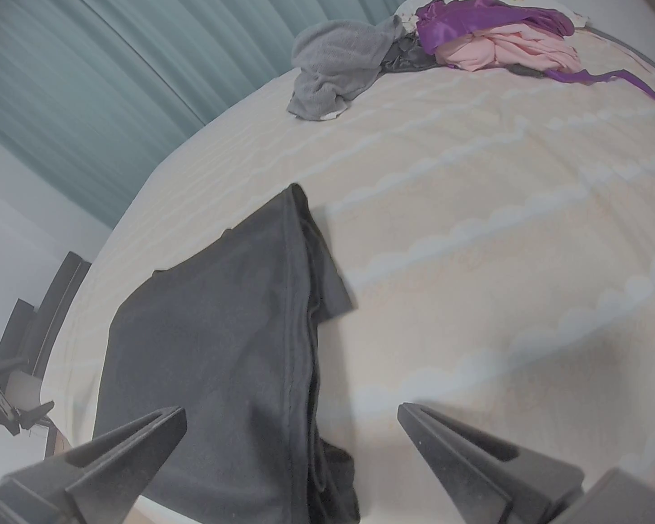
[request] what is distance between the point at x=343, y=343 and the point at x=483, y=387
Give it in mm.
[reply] ~76 millimetres
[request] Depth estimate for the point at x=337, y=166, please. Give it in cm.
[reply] ~24 centimetres
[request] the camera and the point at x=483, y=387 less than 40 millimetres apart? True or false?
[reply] False
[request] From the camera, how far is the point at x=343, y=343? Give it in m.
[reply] ~0.13 metres
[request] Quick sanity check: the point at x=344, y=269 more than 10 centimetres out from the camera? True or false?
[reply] True
